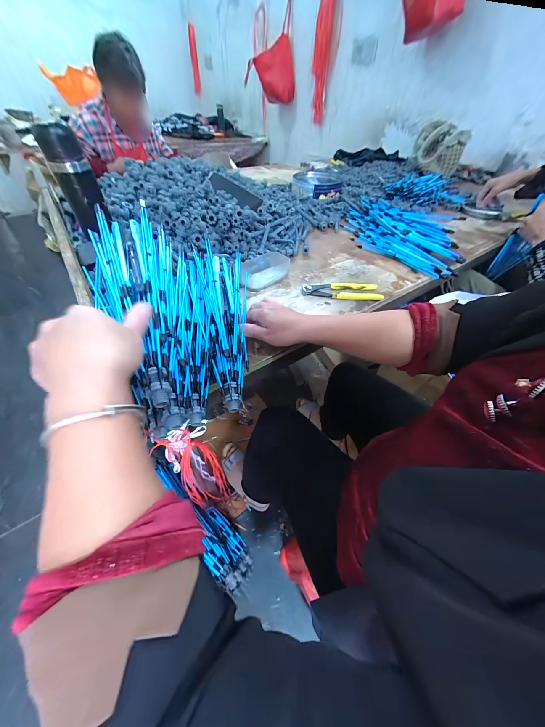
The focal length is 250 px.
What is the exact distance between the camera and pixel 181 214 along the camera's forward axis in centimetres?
57.6

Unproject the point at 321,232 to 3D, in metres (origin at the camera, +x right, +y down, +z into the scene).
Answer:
(0.150, -0.403, 0.756)

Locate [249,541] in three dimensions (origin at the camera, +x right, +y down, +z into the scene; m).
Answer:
(-0.081, 0.631, 0.869)

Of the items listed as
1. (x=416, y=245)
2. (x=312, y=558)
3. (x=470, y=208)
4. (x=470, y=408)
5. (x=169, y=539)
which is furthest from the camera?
(x=470, y=208)

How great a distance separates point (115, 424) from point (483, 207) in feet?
4.39

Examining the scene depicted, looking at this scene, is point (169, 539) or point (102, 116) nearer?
point (169, 539)

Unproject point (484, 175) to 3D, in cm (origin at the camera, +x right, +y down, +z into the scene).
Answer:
(105.1, -93.0, 121.4)

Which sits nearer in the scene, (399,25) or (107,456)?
(107,456)

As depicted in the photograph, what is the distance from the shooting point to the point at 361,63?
1.26 meters

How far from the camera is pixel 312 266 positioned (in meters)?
0.61

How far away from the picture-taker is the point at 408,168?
122.6 centimetres

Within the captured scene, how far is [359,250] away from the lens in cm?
67.5

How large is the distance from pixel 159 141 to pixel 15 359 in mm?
1627

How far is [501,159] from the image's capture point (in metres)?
1.18

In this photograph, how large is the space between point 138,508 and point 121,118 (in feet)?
6.77

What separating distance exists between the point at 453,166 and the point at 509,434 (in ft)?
5.00

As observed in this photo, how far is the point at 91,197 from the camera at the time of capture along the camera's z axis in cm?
50.0

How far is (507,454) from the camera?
0.464 feet

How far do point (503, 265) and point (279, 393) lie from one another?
94.7cm

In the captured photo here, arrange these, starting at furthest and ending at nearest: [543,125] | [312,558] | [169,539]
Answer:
[543,125]
[312,558]
[169,539]

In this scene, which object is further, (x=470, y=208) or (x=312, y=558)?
(x=470, y=208)

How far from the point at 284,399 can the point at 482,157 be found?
1511mm

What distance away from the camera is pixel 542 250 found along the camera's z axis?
0.65 m
